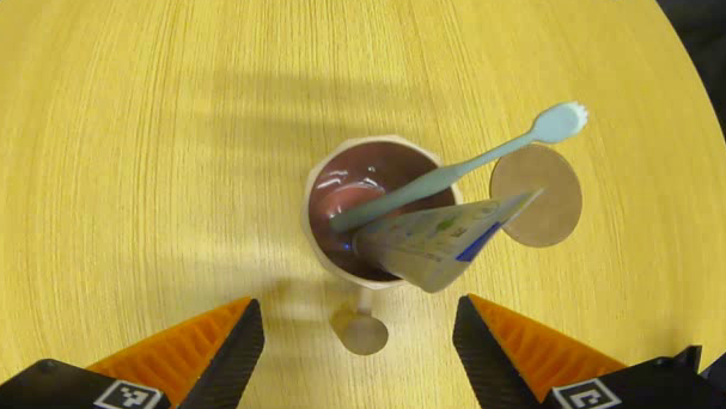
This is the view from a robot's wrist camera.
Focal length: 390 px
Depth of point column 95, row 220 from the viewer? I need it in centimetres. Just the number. 21.9
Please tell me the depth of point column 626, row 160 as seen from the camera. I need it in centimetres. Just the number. 28.8
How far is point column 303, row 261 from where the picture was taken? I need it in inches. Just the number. 9.4
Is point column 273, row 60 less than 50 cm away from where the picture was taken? Yes
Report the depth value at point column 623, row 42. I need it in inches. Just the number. 12.6
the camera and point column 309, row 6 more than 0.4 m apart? No
